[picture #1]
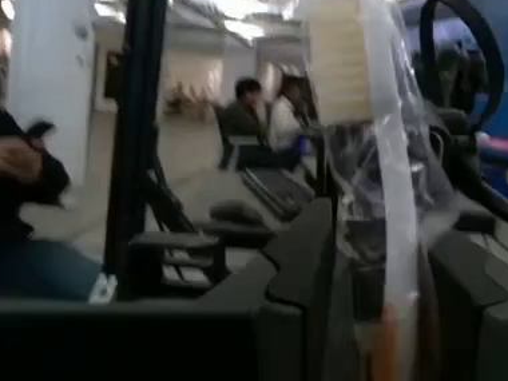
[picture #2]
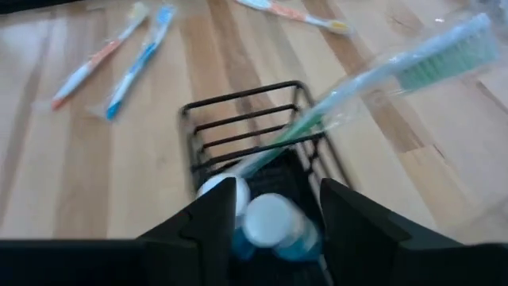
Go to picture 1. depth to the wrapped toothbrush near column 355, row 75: 9.4 cm
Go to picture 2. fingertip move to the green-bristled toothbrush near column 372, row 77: Right: 3.7 cm, up: 4.5 cm and forward: 0.9 cm
